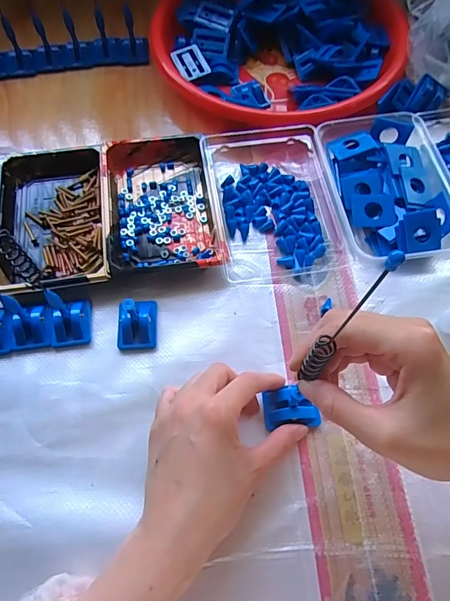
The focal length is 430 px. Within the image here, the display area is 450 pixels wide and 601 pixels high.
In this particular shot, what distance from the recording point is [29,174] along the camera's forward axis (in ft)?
1.502

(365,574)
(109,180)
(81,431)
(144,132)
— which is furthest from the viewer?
(144,132)

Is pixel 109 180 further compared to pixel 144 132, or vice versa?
pixel 144 132

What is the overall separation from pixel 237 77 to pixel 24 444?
45.9 cm

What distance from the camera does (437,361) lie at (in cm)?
23.0

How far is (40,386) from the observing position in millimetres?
356

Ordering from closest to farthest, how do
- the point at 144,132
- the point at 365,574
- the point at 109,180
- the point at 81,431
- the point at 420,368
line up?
the point at 420,368 < the point at 365,574 < the point at 81,431 < the point at 109,180 < the point at 144,132

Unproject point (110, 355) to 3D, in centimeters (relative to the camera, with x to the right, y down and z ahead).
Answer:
(-10.0, 4.8, 37.1)

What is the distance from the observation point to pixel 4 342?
36.8cm

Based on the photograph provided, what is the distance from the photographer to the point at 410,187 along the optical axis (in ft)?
1.363

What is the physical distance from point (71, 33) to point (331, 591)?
0.636 m

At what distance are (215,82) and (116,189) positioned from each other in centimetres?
18.7

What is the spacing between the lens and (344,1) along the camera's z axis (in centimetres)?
52.4

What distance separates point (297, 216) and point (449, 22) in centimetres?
27.8

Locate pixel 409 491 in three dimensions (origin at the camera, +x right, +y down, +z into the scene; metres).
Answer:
(0.139, 0.143, 0.319)

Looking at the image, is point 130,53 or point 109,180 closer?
point 109,180

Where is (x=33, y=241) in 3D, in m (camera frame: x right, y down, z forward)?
(-0.190, -0.058, 0.422)

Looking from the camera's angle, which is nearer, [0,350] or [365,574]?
[365,574]

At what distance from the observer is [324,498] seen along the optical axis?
31.8 centimetres

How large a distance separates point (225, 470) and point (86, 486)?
119 millimetres

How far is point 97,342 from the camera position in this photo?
376mm

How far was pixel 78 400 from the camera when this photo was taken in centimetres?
35.2

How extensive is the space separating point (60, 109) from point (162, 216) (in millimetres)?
218
